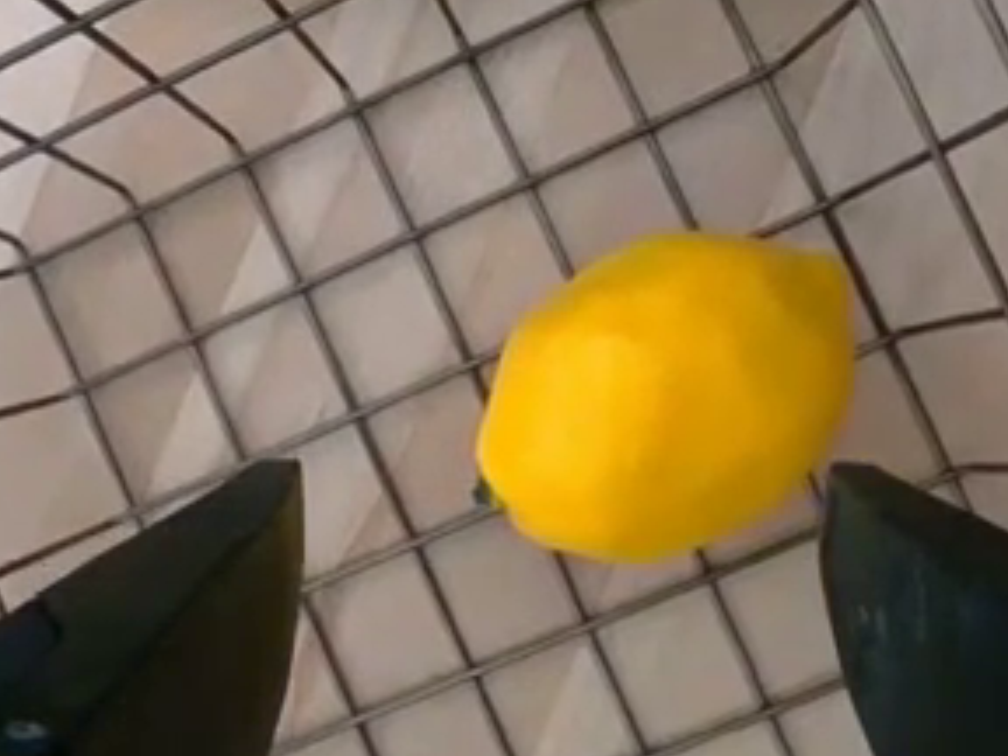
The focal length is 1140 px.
the yellow lemon measured width: 61 mm.
depth of the yellow lemon: 182 mm.
